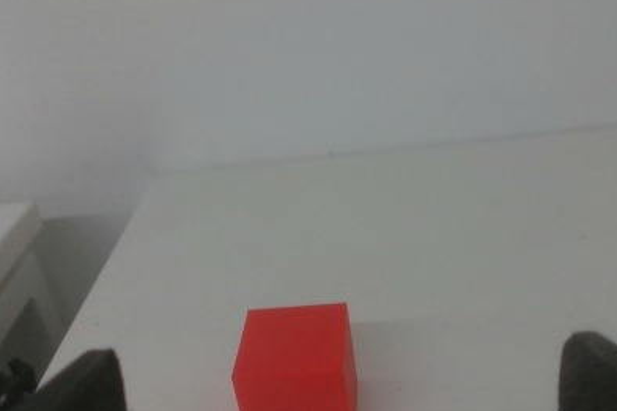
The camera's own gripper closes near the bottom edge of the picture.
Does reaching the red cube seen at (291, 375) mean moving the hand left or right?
Left
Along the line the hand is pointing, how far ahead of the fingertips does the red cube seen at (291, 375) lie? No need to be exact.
0.18m
